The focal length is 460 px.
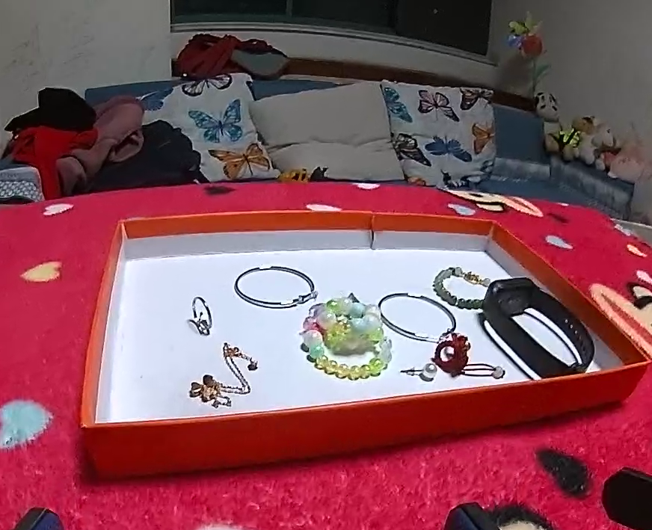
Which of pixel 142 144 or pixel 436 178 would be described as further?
pixel 436 178

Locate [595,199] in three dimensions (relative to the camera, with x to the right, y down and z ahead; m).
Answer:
(1.294, -0.383, 1.933)

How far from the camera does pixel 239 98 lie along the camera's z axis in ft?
5.549

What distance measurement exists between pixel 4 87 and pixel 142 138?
810 millimetres

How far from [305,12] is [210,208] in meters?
2.534

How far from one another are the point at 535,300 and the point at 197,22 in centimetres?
245.9

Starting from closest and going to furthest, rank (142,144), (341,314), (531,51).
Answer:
(341,314) → (142,144) → (531,51)

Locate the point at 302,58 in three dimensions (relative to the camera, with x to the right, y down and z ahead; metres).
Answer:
(-0.080, -1.067, 2.189)

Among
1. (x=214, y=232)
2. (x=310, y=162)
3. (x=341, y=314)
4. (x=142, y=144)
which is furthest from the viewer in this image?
(x=310, y=162)

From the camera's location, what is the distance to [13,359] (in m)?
0.202

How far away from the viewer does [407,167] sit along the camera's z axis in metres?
1.899

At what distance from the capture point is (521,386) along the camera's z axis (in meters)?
0.185

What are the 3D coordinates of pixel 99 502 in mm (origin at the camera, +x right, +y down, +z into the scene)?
(-83, 85, 137)

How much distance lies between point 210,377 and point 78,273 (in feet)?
0.524

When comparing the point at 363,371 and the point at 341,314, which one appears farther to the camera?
the point at 341,314

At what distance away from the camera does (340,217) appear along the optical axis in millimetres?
341

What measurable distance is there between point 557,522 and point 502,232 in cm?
25.7

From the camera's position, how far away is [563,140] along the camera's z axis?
215.0 cm

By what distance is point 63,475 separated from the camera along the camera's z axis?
0.473ft

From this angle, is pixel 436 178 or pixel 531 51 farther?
pixel 531 51

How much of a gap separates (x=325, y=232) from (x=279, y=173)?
1.409 metres

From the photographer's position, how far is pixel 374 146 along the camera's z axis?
74.23 inches

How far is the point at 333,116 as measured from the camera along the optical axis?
1.809 meters
